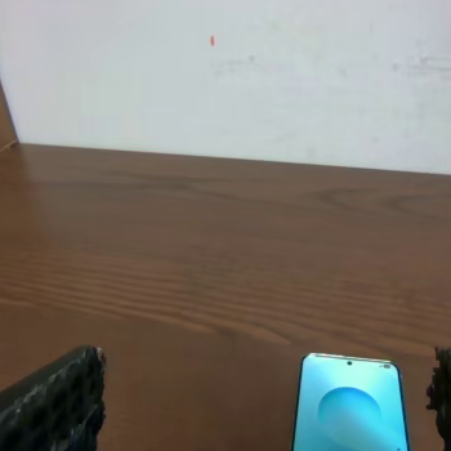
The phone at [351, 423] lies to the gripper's right.
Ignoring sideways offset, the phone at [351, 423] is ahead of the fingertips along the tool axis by 10.6cm.
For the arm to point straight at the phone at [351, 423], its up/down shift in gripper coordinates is 15.1cm down.
